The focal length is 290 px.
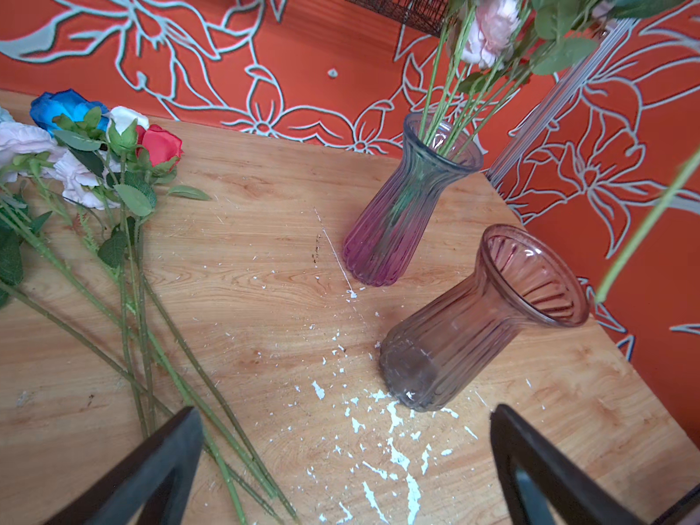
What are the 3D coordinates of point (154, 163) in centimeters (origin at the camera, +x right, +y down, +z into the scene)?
(-25.0, -11.8, 36.5)

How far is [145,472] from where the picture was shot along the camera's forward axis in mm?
73

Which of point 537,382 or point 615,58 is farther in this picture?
point 615,58

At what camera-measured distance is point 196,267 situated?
373 mm

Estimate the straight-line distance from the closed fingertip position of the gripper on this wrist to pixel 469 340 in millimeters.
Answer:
218

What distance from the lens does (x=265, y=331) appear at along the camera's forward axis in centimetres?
35.8

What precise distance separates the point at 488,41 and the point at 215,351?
0.43 meters

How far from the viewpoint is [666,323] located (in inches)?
23.78

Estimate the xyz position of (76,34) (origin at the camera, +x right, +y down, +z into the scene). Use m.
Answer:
(-0.405, -0.315, 0.413)

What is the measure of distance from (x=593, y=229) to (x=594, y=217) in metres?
0.03

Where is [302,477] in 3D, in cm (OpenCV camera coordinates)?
(-4.7, 19.5, 28.8)

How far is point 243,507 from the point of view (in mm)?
260

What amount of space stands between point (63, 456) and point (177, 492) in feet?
0.82

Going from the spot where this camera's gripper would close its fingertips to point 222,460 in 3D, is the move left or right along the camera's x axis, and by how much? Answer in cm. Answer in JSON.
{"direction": "left", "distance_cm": 11.3}

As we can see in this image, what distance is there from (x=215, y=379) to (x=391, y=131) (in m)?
0.61

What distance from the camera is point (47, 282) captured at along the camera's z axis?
0.986ft

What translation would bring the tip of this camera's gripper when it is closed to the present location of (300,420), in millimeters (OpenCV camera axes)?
(-50, 110, 220)

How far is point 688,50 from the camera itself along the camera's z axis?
56.9cm

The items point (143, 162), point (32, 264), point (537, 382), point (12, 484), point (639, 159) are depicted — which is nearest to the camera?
point (12, 484)

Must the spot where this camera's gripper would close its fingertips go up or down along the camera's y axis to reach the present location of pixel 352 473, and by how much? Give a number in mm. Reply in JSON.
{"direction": "down", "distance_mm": 154}

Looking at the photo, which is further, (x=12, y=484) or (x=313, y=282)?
(x=313, y=282)

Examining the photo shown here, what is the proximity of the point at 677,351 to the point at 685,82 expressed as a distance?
0.49 m

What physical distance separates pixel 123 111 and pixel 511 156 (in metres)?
0.93

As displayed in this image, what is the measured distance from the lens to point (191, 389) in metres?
0.29

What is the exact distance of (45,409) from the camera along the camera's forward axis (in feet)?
0.81

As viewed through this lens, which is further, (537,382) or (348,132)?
(348,132)

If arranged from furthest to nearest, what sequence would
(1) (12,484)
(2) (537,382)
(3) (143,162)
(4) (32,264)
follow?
(2) (537,382), (3) (143,162), (4) (32,264), (1) (12,484)
